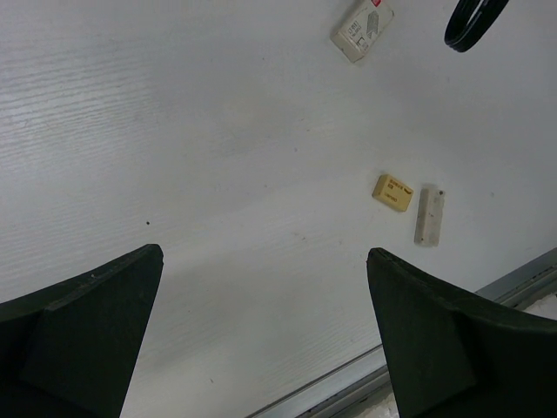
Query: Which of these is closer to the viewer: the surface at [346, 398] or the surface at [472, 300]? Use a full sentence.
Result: In the depth comparison of the surface at [346, 398] and the surface at [472, 300], the closer one is the surface at [472, 300].
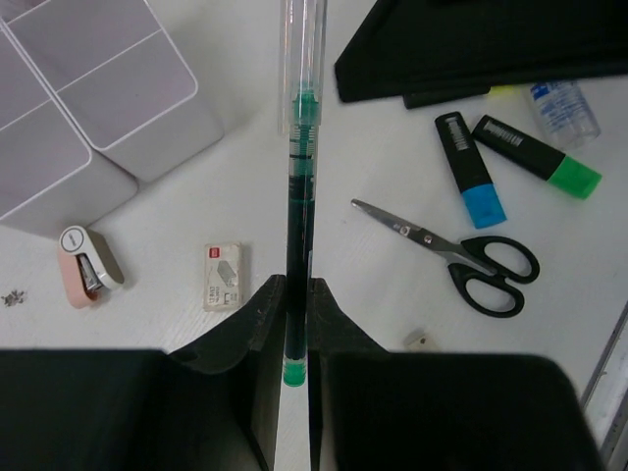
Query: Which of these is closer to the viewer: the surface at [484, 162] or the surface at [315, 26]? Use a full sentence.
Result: In the depth comparison of the surface at [484, 162] and the surface at [315, 26], the closer one is the surface at [315, 26].
